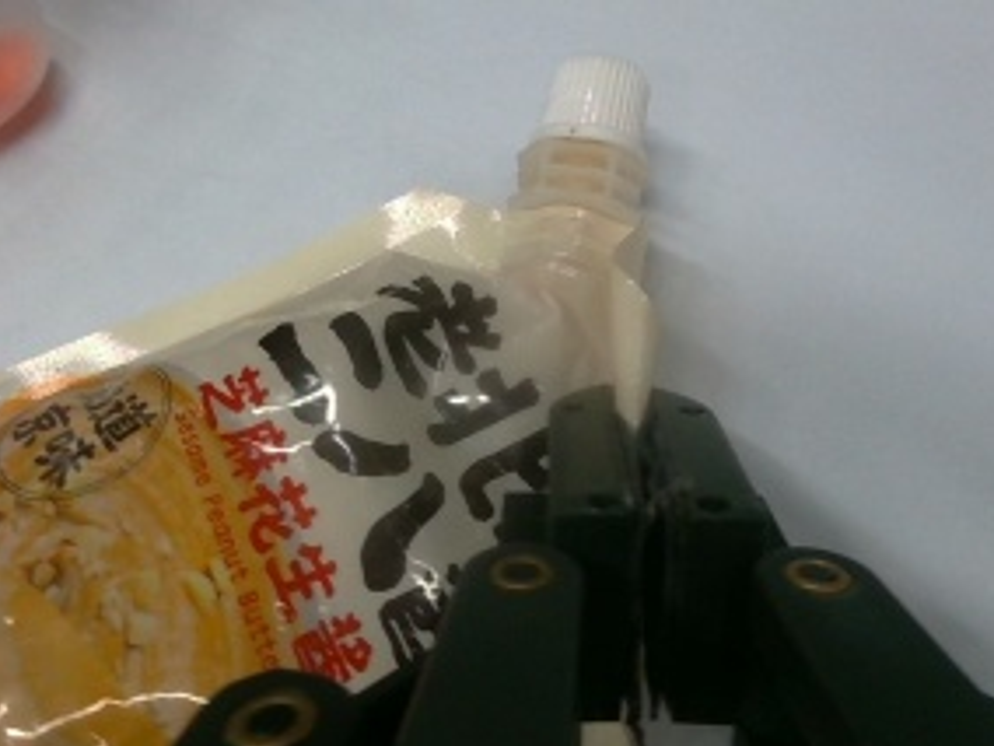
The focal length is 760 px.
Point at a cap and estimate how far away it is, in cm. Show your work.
Location: (596, 96)
Edge pixels: (551, 92), (644, 109)
Apparent size = sqrt((644 - 551)^2 + (109 - 92)^2) = 95 px
Physical size ≈ 1.5 cm
Distance from the camera = focal length * physical size / apparent size = 760 * 1.5 / 95 = 12.0 cm
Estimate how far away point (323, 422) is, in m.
0.105
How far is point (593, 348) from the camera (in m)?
0.098
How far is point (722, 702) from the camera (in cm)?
7.6
